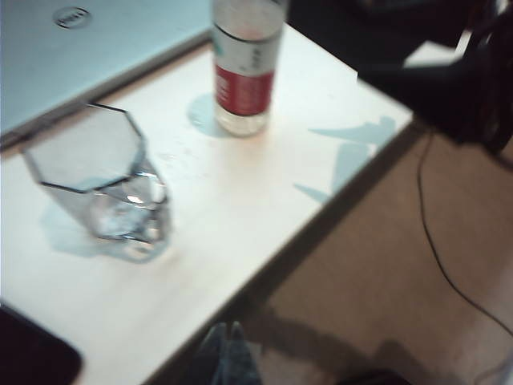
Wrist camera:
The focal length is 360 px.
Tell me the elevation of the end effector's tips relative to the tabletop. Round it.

The drop is 22 cm.

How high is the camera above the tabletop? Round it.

It's 33 cm up.

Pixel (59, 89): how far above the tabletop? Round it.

Its height is 2 cm.

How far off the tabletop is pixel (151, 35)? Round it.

It's 2 cm up.

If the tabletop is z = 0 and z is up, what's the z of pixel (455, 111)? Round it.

It's 16 cm up.

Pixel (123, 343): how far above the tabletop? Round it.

It's 0 cm up.

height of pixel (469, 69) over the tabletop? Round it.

Its height is 18 cm.

